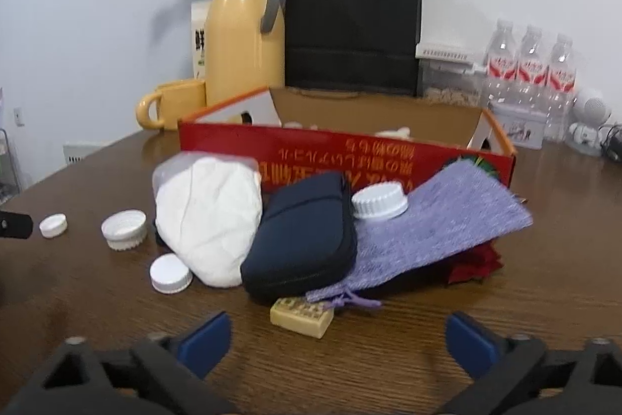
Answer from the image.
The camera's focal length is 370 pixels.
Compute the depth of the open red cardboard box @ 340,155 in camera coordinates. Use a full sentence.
Judging by eye, the open red cardboard box @ 340,155 is 31.8 centimeters from the camera.

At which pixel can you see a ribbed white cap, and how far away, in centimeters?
380,201, 25.5 centimeters

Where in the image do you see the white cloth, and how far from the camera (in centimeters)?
208,220, 24.8 centimeters

